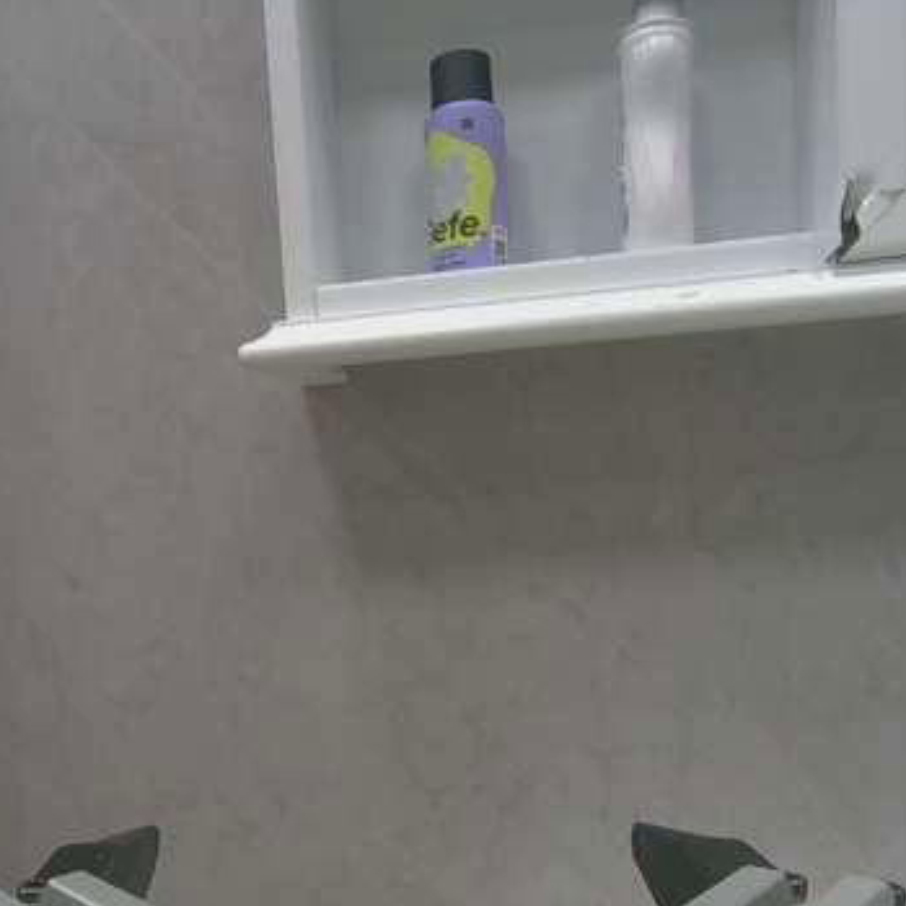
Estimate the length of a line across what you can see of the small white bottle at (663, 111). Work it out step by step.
Physical size: about 3.5 cm
Edges: (622, 112), (692, 111)
Size in pixels = sqrt((692 - 622)^2 + (112 - 111)^2) = 70 px
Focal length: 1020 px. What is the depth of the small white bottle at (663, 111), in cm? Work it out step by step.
Distance from the camera = focal length * physical size / size in pixels = 1020 * 3.5 / 70 = 51.0 cm
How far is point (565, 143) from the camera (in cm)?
58.6
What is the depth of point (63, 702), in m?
0.704
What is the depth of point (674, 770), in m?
0.624
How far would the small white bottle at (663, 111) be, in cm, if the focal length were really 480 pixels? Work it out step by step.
Distance from the camera = focal length * physical size / size in pixels = 480 * 3.5 / 70 = 24.0 cm
